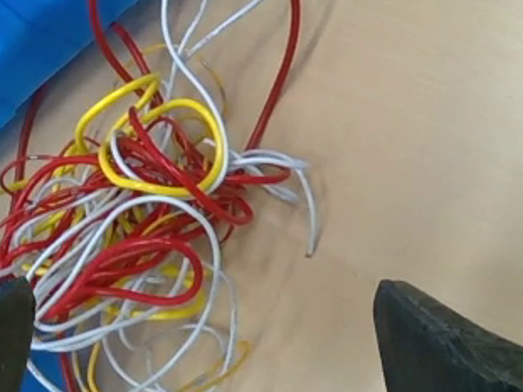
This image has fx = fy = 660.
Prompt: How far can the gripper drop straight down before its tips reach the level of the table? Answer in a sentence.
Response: I'd estimate 9.0 centimetres.

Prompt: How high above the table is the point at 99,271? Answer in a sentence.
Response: It's 4.5 centimetres up.

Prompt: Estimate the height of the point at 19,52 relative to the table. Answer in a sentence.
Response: It's 4.5 centimetres up.

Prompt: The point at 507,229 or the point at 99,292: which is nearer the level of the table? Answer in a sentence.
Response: It's the point at 507,229.

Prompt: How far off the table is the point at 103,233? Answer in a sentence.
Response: It's 4.6 centimetres up.

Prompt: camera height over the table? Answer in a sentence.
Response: It's 22.2 centimetres up.

